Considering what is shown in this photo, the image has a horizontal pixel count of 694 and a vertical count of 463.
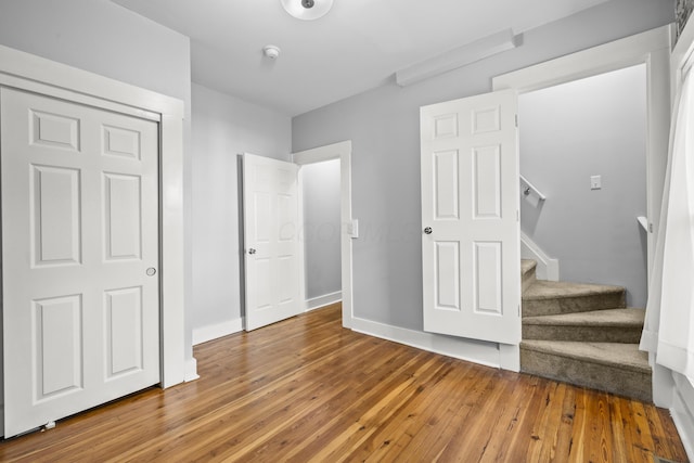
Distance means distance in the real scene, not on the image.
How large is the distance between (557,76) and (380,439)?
2.68 m

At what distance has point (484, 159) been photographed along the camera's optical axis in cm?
243

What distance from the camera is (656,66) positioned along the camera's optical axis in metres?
1.89

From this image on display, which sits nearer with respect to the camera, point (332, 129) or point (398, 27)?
point (398, 27)

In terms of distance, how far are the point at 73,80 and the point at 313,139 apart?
2386 mm

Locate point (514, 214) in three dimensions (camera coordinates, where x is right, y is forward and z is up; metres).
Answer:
(1.27, 2.32, 0.13)

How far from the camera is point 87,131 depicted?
1.90 metres

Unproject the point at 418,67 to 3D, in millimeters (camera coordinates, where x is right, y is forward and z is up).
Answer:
(660, 2840, 1521)

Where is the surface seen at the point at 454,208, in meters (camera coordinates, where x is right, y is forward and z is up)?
(0.91, 2.58, 0.19)

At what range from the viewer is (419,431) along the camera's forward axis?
172cm

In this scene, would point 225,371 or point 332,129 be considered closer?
point 225,371

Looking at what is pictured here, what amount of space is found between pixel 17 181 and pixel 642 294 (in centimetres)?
462

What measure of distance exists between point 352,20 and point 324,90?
45.8 inches

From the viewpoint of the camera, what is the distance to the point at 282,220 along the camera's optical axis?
3.83m

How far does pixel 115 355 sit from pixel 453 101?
10.2 ft

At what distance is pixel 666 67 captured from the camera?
1.86m

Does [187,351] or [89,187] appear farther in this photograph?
[187,351]

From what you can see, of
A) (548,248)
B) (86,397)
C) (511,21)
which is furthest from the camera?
(548,248)

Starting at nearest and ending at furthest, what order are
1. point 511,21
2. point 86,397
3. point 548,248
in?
point 86,397 < point 511,21 < point 548,248

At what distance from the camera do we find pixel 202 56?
2652mm

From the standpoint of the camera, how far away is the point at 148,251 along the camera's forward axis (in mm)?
2170

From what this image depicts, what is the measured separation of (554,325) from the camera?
96.0 inches

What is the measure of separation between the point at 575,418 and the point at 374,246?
2066mm
